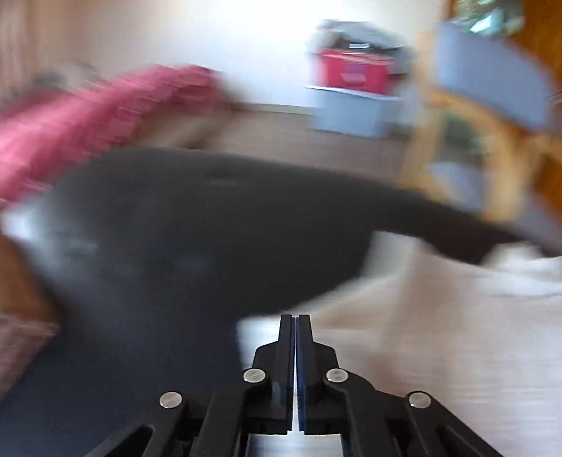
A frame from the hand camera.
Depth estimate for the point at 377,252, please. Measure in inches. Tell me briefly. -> Seen from the camera, the point at 377,252 lies at a depth of 8.3 in.
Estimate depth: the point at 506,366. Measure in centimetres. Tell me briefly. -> The estimated depth of the point at 506,366 from the camera is 11.9 cm.
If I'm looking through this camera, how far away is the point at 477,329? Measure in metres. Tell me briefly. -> From the viewpoint of this photo, the point at 477,329 is 0.146 m away.
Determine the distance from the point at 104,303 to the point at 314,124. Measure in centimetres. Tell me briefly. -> Measured in 3D, the distance from the point at 104,303 to the point at 314,124 is 213.3 cm.
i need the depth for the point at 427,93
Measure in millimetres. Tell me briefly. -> The range from the camera to the point at 427,93 is 518 mm.
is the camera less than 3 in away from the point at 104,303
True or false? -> false
